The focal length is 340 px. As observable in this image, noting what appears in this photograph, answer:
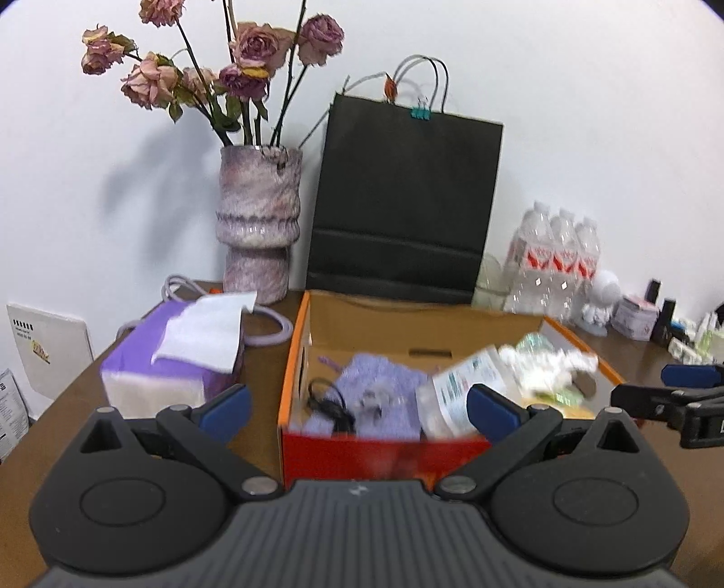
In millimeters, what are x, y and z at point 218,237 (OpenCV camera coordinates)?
(-213, -101, 472)

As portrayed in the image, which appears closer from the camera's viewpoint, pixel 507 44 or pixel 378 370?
pixel 378 370

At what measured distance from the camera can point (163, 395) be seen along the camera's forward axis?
0.222m

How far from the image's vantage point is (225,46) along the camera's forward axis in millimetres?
443

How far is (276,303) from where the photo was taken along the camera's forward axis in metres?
0.531

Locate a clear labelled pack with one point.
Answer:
(456, 388)

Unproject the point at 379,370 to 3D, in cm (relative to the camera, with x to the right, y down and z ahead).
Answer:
(2.1, 7.2, 36.3)

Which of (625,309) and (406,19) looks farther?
(625,309)

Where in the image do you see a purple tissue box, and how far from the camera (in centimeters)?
(178, 366), 22.6 centimeters

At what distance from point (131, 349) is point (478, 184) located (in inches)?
18.45

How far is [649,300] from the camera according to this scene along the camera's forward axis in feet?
2.066

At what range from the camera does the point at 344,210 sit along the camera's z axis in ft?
1.522

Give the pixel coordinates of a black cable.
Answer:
[333, 407]

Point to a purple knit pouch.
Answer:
[384,384]

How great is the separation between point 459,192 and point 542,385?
29.6 cm

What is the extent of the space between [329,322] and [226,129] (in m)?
0.306

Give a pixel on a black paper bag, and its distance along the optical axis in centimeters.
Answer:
[403, 203], 46.5 centimeters

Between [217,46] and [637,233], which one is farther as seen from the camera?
[637,233]

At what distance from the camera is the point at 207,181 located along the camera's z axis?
54.7 cm

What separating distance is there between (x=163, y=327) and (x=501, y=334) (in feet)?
1.326

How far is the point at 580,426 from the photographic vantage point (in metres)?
0.081

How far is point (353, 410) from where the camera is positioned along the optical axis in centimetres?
30.1
